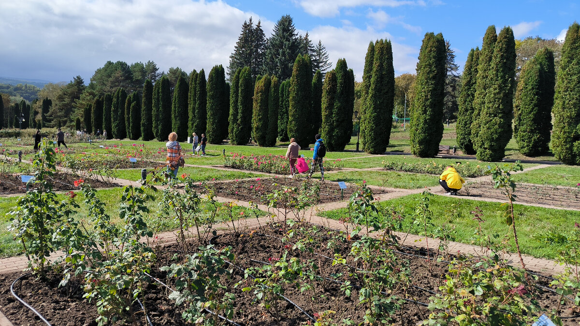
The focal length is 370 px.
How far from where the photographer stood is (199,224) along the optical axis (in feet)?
15.4

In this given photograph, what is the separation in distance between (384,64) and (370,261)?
66.5 feet

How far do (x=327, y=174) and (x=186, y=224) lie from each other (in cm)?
850

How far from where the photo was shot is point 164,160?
16.8m

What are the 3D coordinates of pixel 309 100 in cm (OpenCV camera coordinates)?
(134, -441, 2634)

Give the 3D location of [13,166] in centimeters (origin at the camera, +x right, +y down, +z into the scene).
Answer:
(-973, 14, 1321)

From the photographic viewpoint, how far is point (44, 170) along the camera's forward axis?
13.4 feet

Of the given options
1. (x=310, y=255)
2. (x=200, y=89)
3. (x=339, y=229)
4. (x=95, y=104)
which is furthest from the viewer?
(x=95, y=104)

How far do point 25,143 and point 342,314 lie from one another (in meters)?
33.6

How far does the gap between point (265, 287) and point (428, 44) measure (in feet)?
64.5

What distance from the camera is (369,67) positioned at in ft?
73.4

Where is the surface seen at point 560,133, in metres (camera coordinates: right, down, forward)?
(11.88, -1.30, 16.47)

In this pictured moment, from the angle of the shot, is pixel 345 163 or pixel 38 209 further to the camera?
pixel 345 163

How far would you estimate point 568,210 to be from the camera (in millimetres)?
7348

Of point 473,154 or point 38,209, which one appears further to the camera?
point 473,154

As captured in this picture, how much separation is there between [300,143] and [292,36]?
24.6 meters

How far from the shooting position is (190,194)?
4.46 meters

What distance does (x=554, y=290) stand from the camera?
3400mm

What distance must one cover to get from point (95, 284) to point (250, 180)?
7.97 m

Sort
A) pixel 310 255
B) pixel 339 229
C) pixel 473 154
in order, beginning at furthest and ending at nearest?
1. pixel 473 154
2. pixel 339 229
3. pixel 310 255

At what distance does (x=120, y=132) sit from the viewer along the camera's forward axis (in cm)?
4044

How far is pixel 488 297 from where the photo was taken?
238cm

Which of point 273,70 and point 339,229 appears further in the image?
point 273,70
